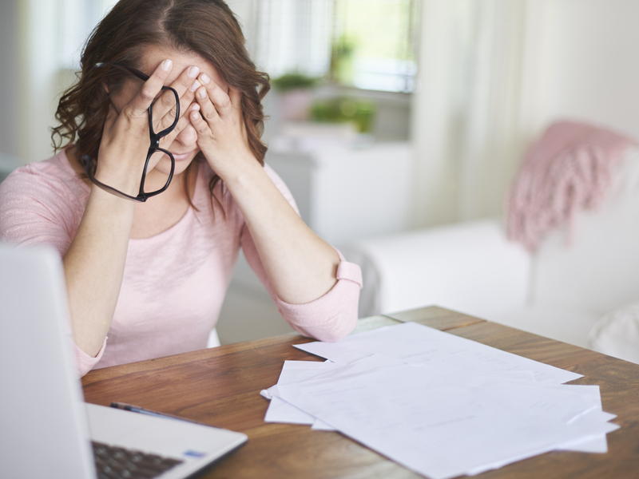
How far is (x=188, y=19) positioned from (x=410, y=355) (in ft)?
1.83

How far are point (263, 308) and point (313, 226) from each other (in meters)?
0.37

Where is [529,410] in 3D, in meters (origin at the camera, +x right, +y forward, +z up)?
(0.22, 0.69, -0.18)

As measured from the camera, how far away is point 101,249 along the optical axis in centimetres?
84

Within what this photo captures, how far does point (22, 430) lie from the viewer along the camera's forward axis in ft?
1.46

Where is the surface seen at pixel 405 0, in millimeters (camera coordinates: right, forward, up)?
(359, 2798, 1000)

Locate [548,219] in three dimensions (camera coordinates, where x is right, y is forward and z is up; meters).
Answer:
(0.66, 1.93, 0.06)

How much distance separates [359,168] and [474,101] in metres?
0.47

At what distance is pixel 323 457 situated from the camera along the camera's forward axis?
60cm

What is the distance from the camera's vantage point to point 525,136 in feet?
7.50

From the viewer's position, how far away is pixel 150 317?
1.03 m

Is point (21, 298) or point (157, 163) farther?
point (157, 163)

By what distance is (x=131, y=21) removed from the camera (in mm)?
947

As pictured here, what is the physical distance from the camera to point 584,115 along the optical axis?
2192mm

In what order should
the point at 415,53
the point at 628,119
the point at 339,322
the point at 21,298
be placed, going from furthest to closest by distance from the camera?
the point at 415,53 > the point at 628,119 > the point at 339,322 > the point at 21,298

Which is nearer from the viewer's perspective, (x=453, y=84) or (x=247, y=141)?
(x=247, y=141)

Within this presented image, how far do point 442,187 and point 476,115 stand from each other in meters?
0.30

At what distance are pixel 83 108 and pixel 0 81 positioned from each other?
4226 millimetres

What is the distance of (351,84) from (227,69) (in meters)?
2.12

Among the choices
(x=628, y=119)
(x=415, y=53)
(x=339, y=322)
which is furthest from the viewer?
(x=415, y=53)

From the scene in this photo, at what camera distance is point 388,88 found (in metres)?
2.91

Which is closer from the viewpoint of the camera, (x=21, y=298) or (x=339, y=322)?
(x=21, y=298)

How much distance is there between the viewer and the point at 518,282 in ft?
6.61
